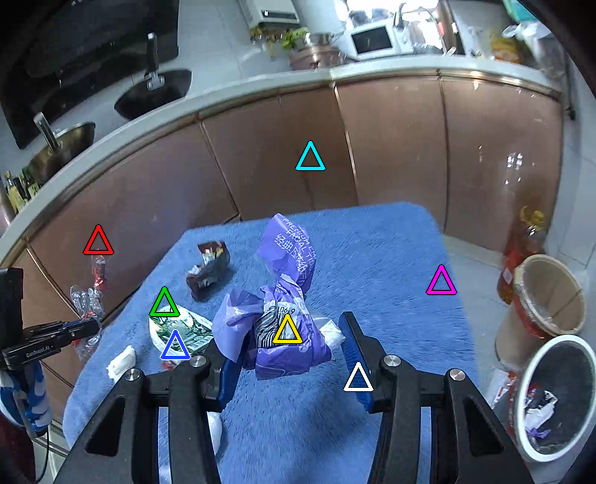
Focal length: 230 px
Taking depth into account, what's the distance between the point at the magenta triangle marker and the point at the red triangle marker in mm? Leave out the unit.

684

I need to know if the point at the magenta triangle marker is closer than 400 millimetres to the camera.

yes

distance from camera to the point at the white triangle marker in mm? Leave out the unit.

76

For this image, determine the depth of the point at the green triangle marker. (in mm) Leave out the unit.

365

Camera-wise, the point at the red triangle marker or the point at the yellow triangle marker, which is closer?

point at the yellow triangle marker

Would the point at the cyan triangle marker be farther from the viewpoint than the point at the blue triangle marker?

yes

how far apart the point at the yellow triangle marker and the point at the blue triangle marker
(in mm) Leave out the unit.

216

